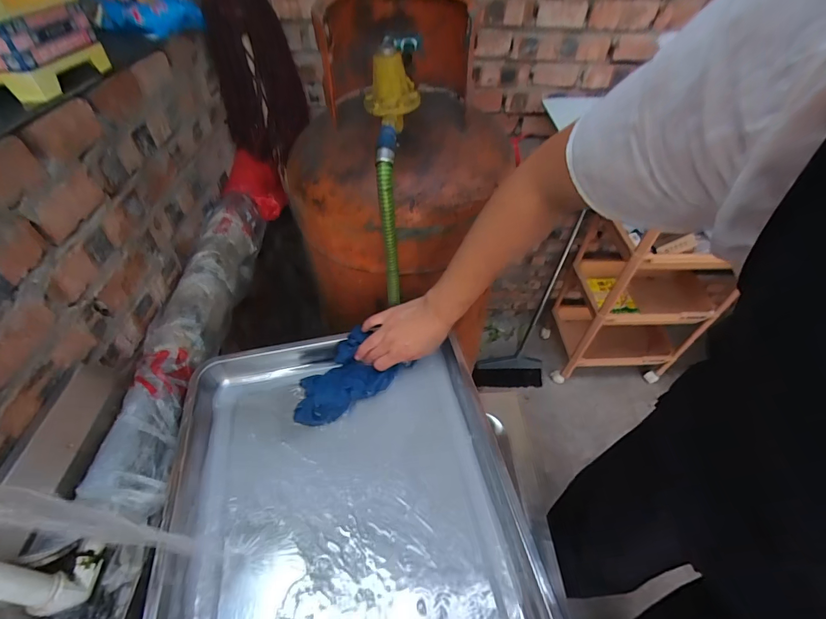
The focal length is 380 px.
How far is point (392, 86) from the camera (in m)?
0.44
